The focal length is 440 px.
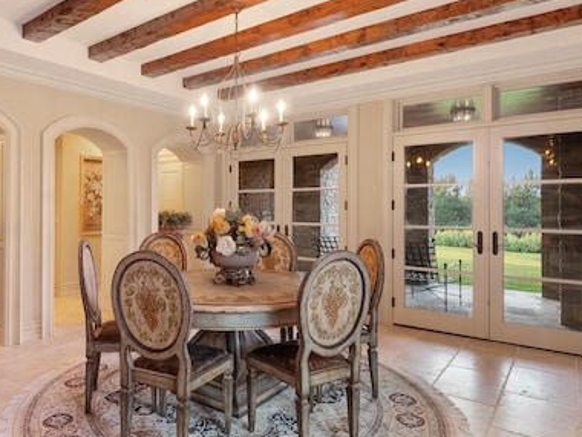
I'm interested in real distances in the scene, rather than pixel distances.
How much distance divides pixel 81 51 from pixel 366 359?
3.63 metres

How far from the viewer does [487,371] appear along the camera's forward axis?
369cm

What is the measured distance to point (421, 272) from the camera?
4.81 m

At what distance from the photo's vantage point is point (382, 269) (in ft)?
10.2

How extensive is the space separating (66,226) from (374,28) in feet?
15.2

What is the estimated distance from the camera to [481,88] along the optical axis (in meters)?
4.41

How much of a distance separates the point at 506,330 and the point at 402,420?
6.91 feet

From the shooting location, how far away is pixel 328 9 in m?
3.03

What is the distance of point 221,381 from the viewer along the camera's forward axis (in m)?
2.71

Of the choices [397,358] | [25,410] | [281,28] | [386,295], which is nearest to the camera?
[25,410]

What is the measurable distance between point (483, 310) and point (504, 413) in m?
1.65

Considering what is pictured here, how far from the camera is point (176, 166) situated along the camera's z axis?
624cm

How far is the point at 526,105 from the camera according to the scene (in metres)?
4.33

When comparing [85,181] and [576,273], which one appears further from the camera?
[85,181]

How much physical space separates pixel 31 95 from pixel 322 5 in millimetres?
2728

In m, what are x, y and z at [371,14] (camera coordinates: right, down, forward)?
(0.56, -1.51, 3.26)

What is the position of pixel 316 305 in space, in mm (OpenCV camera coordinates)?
(105, 429, 2240)

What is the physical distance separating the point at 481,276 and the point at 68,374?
3761 mm

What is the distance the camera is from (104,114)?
436 cm

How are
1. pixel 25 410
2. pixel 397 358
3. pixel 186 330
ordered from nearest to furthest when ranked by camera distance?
pixel 186 330, pixel 25 410, pixel 397 358

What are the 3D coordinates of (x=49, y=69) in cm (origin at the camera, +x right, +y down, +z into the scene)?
(-218, -134, 357)

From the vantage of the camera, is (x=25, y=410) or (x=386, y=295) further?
(x=386, y=295)

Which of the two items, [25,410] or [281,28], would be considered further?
[281,28]
